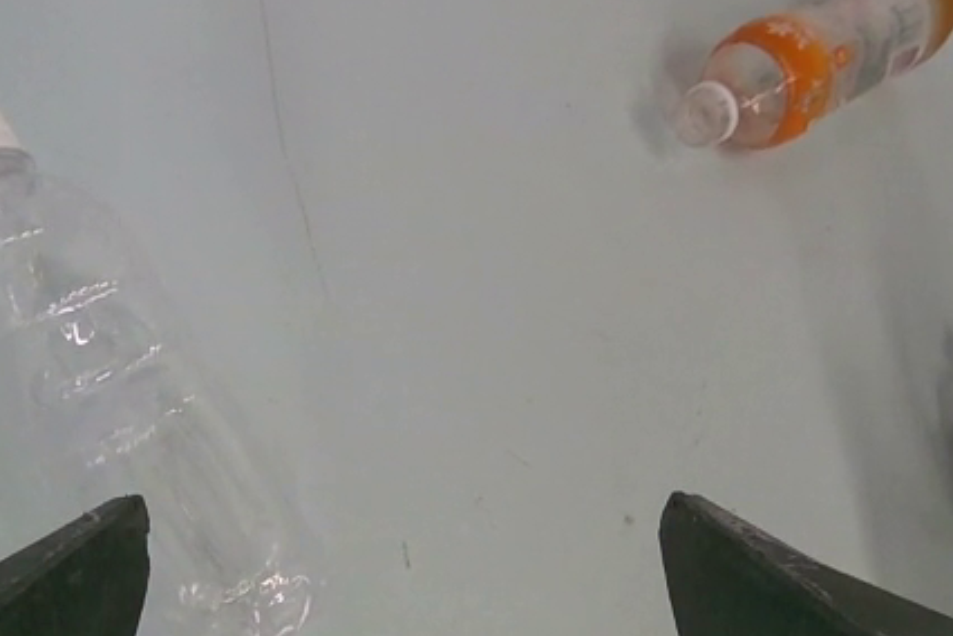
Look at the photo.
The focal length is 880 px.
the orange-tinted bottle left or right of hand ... right
